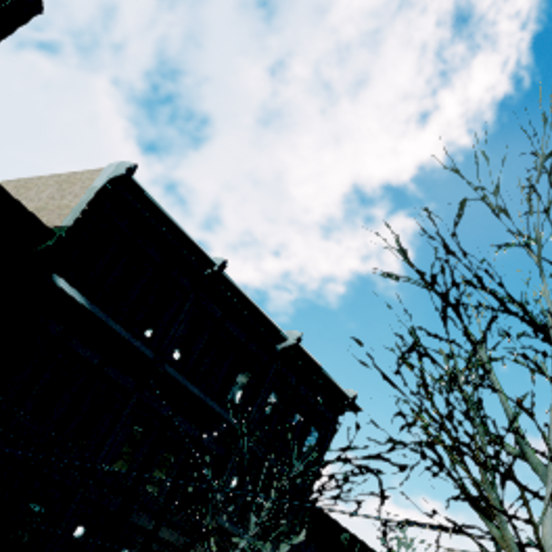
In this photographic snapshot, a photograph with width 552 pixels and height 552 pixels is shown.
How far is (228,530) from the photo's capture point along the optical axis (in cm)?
2616

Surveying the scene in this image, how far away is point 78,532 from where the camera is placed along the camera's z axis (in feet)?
74.1

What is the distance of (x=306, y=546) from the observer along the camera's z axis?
3063cm

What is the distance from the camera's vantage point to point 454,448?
6.22m

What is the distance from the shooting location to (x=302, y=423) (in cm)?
2991

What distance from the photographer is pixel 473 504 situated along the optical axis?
22.8 ft

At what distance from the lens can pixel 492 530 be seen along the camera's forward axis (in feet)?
21.9

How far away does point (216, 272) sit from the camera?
1000 inches

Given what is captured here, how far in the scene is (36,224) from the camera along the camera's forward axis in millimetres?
19771
